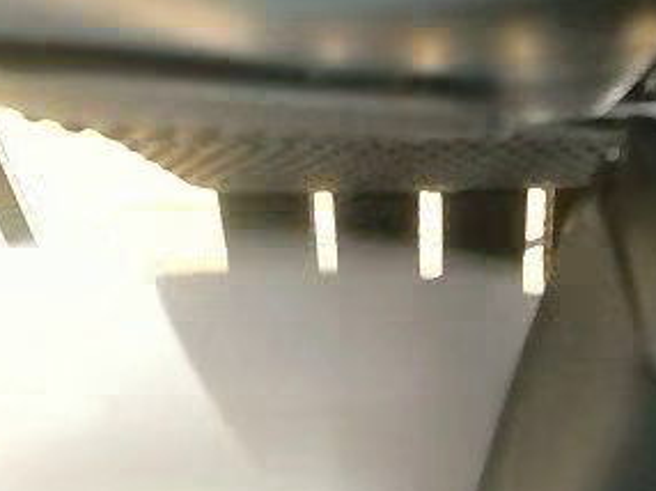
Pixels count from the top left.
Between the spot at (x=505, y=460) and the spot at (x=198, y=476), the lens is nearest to the spot at (x=505, y=460).
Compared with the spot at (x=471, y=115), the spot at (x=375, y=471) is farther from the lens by 29 millimetres.
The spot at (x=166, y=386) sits 101 millimetres from the camera.
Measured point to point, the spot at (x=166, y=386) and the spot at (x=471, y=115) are 63 millimetres apart.
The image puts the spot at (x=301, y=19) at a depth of 51 millimetres.
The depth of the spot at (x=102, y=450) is 107 millimetres.
